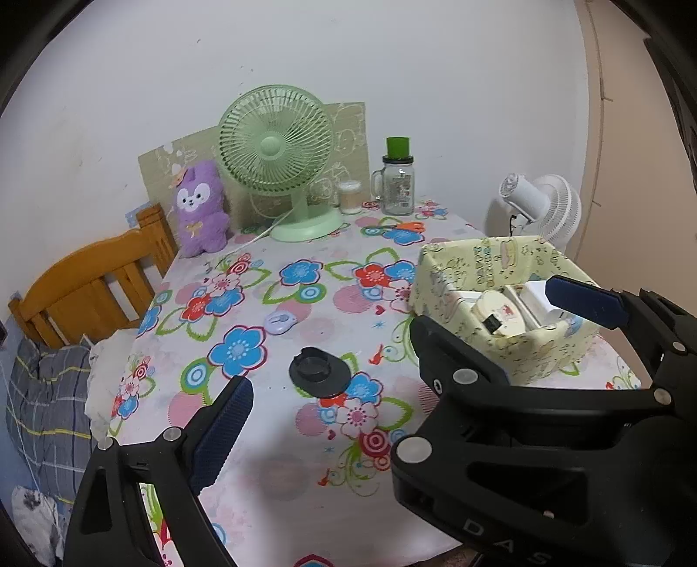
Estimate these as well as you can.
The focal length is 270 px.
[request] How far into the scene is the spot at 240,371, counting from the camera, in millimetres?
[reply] 294 mm
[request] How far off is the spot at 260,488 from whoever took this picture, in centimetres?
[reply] 18.9 cm
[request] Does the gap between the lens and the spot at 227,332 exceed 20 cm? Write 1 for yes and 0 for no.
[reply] 1
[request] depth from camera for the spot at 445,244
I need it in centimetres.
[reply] 28.4 cm
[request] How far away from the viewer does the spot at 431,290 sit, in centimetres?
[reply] 26.5 cm
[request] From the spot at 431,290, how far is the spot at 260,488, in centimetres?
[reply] 25.3 cm
